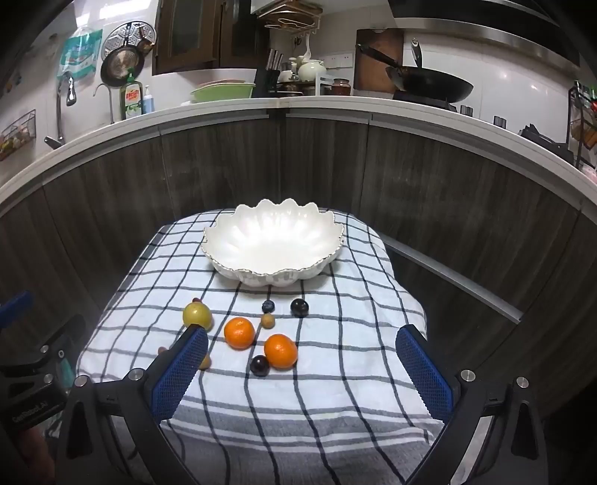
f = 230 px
Would you say pixel <403, 190> or pixel <459, 185> is farther from the camera? Use a full sentence.
=> Of the pair pixel <403, 190> and pixel <459, 185>, the one farther out is pixel <403, 190>.
Compute the norm of the vector from pixel <184, 177> to pixel <416, 157>. Use a full sentence.
=> Measured point to point, pixel <184, 177> and pixel <416, 157> are 66.5 centimetres apart.
Please report the distance between the lens and pixel <214, 440>. Use a full sentence.
=> The distance from the camera to pixel <214, 440> is 19.2 centimetres.
